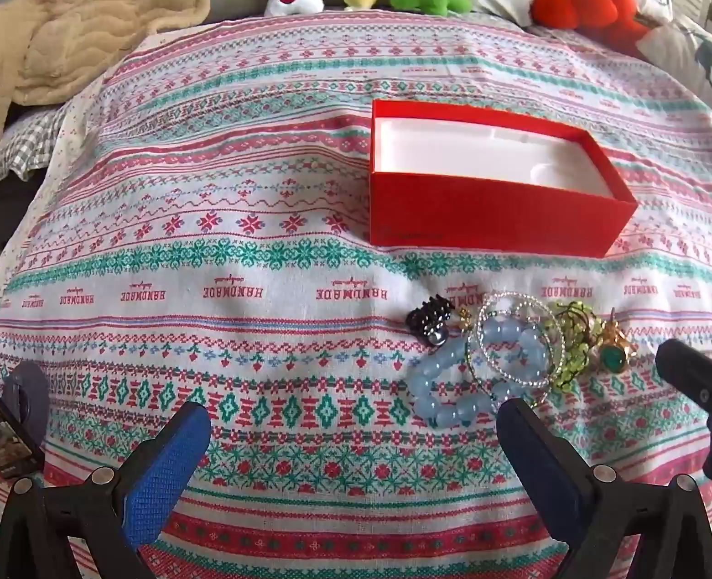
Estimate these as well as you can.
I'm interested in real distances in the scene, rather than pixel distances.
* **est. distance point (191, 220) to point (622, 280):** 31.7 cm
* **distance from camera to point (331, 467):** 13.9 cm
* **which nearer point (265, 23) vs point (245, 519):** point (245, 519)
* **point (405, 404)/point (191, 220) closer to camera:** point (405, 404)
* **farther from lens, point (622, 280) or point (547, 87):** point (547, 87)
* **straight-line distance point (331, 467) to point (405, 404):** 4.8 cm
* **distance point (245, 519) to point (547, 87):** 56.0 cm
